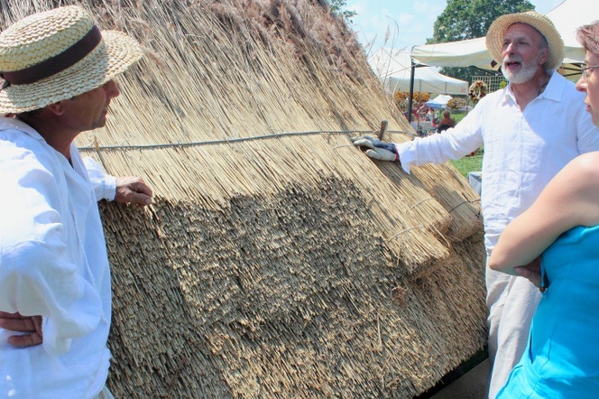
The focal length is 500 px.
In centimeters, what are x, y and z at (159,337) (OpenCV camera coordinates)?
(-48, 47, 170)

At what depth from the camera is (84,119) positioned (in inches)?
52.0

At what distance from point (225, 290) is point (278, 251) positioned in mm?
309

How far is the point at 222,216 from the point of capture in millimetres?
2037

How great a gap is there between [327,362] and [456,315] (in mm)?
896

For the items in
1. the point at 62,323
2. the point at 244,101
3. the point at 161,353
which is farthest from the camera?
the point at 244,101

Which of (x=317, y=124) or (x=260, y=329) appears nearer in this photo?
(x=260, y=329)

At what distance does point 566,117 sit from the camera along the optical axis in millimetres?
2264

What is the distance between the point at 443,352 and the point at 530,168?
0.98 meters

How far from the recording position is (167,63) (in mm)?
2479

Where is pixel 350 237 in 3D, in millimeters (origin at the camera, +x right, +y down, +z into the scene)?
(241, 181, 2357)

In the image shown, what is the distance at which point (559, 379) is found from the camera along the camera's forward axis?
4.00ft

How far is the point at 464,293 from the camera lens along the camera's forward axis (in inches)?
107

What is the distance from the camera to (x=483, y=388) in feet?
9.26

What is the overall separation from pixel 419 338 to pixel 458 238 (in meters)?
0.70

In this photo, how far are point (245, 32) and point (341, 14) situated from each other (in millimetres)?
1119

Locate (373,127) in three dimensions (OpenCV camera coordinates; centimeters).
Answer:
(47, -45, 314)

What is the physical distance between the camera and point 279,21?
3213mm

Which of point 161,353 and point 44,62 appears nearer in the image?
point 44,62

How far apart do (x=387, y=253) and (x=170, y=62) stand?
142 cm

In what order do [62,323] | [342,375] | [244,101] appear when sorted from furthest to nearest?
[244,101] > [342,375] > [62,323]

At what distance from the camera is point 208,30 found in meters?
2.77
